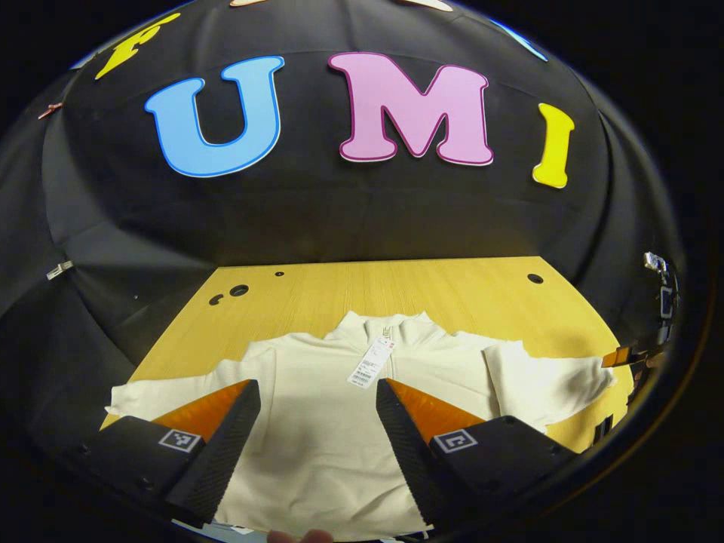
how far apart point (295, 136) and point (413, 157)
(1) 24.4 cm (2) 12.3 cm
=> 1
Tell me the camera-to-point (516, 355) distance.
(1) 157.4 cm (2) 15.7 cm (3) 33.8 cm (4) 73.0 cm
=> 3
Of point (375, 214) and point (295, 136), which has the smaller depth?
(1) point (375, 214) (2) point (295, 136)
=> 2
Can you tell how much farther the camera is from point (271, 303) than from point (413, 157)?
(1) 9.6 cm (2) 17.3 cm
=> 1
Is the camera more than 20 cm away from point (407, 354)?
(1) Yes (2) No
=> 1
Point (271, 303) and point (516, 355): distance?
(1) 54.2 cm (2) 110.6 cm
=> 1
